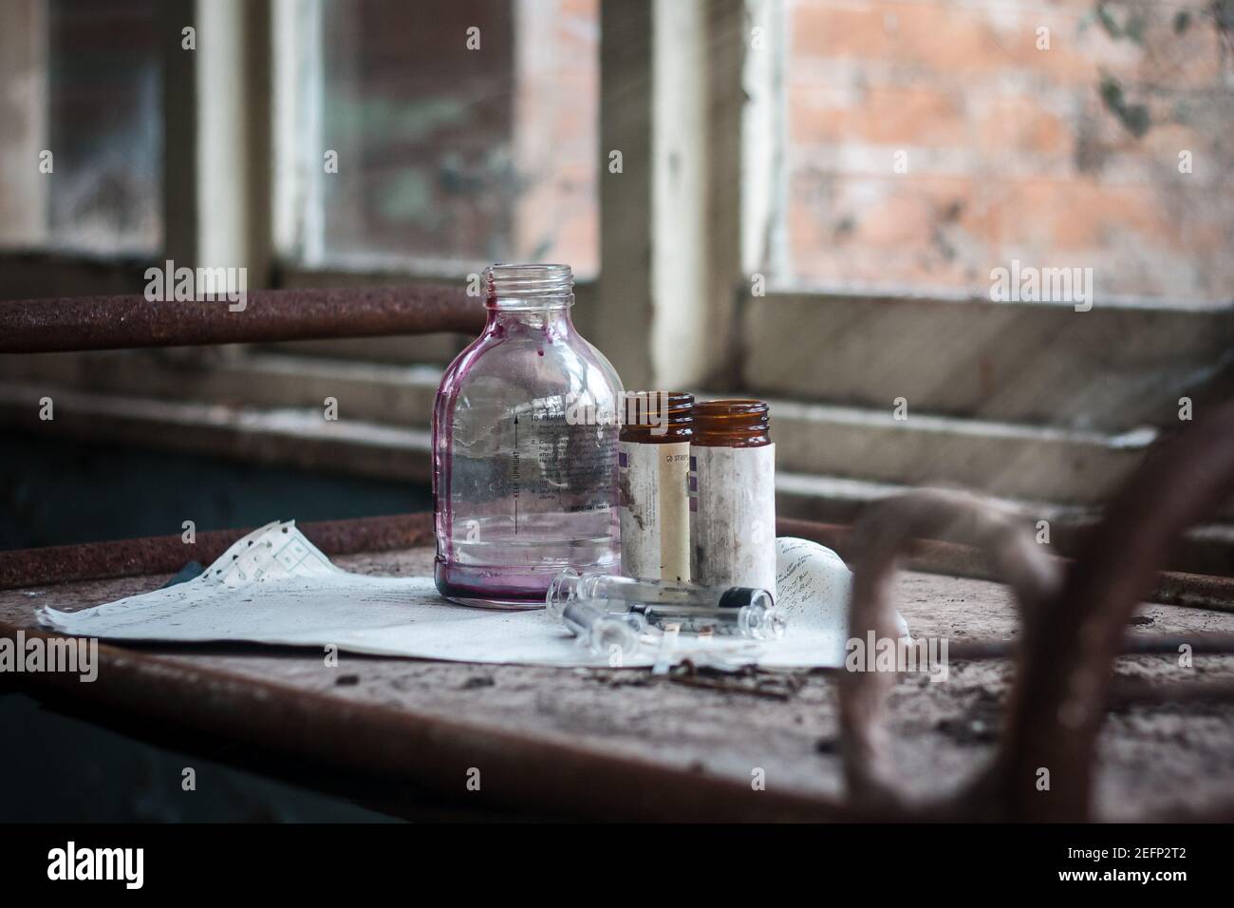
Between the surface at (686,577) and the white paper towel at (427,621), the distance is 4 in.
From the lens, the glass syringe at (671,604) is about 34 in away.
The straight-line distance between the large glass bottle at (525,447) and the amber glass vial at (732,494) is 4 in.
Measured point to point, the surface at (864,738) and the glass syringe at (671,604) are 8 in apart.
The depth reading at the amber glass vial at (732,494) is 34 in.
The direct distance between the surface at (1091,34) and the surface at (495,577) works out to 21 in.
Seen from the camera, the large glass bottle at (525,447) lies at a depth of 36 in.
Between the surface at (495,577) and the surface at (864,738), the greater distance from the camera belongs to the surface at (495,577).
